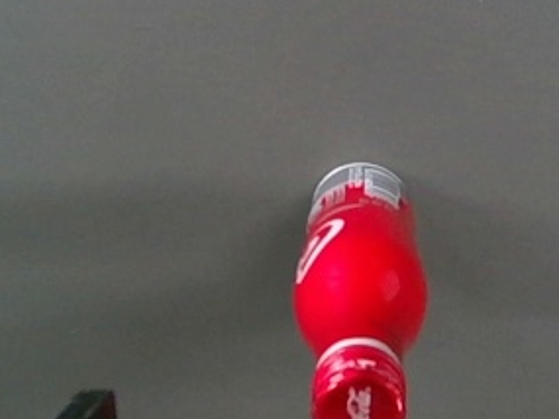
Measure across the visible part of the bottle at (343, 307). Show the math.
True span ≈ 4.8 cm
Edges: (295, 307), (424, 307)
Span in the image = 424 − 295 = 129 px
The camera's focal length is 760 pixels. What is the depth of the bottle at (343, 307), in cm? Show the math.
Distance from the camera = focal length × true span / span in the image = 760 × 4.8 / 129 = 28.3 cm
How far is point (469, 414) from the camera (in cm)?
42.4
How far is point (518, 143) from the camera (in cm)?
38.9
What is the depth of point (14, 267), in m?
0.40
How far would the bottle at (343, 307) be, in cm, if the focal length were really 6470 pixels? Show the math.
Distance from the camera = focal length × true span / span in the image = 6470 × 4.8 / 129 = 240.7 cm
